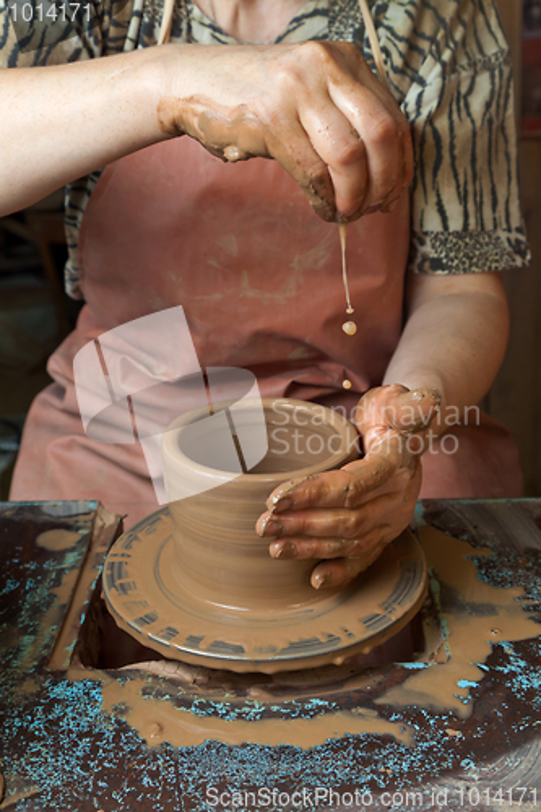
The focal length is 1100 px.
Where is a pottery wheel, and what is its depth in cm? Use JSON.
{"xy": [247, 632], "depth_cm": 85.7}
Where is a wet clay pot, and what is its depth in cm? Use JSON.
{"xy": [242, 497], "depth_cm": 85.3}
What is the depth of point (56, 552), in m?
0.98
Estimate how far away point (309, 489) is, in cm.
84.8
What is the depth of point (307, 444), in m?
0.98
